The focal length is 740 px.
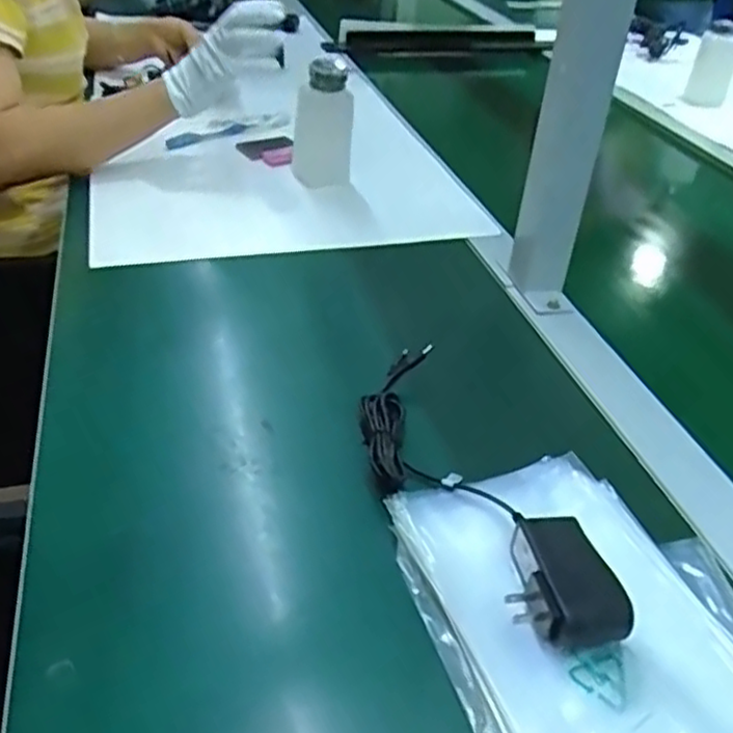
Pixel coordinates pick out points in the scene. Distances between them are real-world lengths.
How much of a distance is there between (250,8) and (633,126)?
1.32 m

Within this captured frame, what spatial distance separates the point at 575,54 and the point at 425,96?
1042 mm

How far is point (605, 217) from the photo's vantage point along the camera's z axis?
2140mm

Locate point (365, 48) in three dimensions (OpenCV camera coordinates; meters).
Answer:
(-0.001, -0.617, 1.433)

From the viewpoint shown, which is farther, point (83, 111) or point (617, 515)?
point (83, 111)

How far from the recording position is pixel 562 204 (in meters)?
0.65

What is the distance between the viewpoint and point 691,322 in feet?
7.67

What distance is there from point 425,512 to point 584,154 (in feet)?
1.14

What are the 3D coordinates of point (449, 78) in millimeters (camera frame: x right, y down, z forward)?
(174, -608, 1560)

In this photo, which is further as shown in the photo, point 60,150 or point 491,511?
point 60,150

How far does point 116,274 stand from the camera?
69.4 cm

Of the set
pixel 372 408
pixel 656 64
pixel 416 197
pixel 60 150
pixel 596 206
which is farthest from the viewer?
pixel 596 206

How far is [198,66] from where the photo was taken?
81.4cm

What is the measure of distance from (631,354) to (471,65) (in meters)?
1.27

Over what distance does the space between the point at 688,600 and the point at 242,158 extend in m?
0.72

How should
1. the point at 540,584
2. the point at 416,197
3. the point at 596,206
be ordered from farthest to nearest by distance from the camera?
the point at 596,206
the point at 416,197
the point at 540,584

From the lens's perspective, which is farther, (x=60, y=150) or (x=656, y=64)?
(x=656, y=64)

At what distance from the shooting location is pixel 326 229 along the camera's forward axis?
89.0 centimetres

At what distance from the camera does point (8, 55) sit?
82.4 cm

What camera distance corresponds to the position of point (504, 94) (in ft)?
5.27

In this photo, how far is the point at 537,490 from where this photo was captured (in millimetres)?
478

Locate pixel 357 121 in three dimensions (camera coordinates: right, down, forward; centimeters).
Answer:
(-1.0, -27.5, 83.2)

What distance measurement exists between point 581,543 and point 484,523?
0.06m
